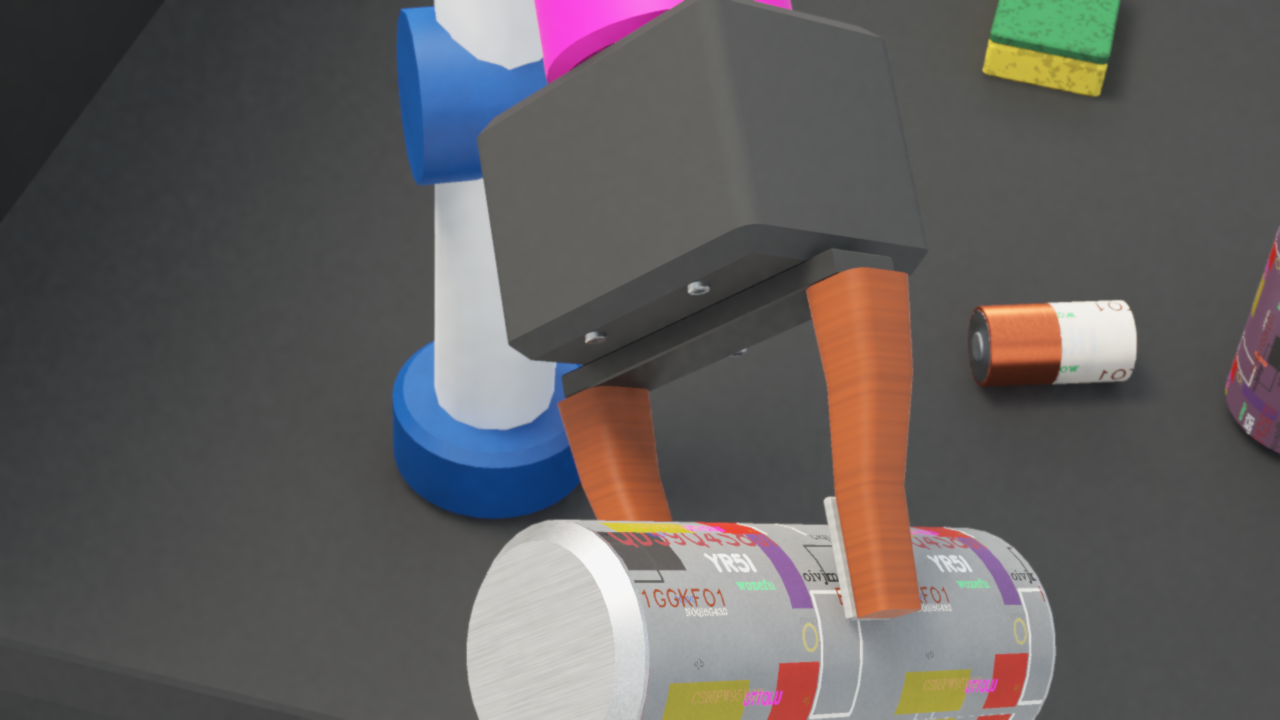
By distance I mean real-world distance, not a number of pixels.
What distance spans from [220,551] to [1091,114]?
0.480 m

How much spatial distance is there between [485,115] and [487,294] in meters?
0.083

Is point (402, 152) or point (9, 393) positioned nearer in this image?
point (9, 393)

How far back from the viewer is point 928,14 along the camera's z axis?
3.630 ft

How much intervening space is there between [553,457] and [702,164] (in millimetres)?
370

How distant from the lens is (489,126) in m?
0.513

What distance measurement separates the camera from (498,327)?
784 mm

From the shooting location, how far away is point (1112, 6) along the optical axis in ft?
3.532

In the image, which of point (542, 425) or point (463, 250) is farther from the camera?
point (542, 425)

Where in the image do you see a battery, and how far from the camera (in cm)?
[1051, 343], 88.5 cm

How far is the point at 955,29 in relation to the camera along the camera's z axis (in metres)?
1.098

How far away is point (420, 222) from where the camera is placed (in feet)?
3.146

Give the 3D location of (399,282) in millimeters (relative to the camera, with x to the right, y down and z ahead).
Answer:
(-102, -33, 929)

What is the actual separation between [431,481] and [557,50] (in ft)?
1.151

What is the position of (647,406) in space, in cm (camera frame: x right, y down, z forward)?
(0.2, 1.1, 51.8)

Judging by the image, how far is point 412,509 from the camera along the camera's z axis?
833 mm

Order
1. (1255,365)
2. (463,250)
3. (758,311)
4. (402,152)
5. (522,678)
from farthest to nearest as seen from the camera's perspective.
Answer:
(402,152)
(1255,365)
(463,250)
(758,311)
(522,678)

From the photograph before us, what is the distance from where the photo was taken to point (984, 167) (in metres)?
1.015
